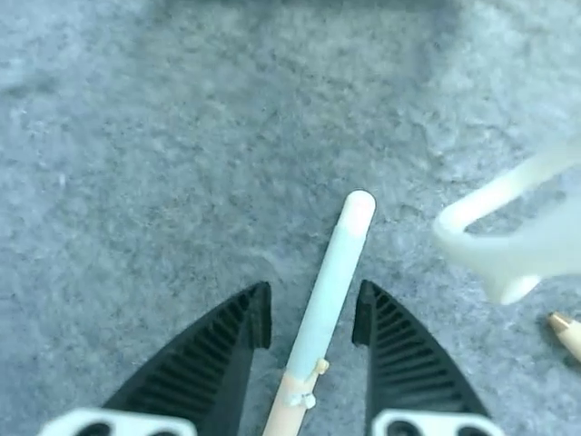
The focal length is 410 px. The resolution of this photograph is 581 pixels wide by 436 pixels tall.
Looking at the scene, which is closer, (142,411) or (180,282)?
(142,411)

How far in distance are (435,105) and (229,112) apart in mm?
80

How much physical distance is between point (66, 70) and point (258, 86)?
8.6cm

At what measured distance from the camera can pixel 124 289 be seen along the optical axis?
0.559ft

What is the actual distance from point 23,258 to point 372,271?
0.492 ft

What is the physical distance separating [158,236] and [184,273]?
19 mm

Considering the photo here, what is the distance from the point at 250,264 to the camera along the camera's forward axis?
0.162 metres

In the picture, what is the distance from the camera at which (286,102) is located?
0.532 ft

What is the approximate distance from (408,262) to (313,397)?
2.45 inches

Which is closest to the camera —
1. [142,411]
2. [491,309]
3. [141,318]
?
[142,411]

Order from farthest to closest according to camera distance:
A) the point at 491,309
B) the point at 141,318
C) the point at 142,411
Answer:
the point at 141,318 → the point at 491,309 → the point at 142,411

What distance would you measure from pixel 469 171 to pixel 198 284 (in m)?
0.113

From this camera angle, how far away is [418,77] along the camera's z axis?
0.507 ft

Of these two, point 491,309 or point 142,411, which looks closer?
point 142,411

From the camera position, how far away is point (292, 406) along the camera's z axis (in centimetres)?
15.0

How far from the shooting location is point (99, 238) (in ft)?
0.568

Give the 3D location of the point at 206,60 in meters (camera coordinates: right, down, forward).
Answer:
(-0.039, -0.065, 0.168)

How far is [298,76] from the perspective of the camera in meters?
0.162

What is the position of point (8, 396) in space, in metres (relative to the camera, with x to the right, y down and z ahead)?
(-0.128, 0.078, 0.178)

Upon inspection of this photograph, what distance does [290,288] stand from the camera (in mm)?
159

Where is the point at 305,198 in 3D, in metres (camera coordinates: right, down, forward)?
(0.001, -0.008, 0.159)

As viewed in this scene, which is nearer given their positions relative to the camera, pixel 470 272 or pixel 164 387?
pixel 164 387

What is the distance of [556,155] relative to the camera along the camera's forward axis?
146mm
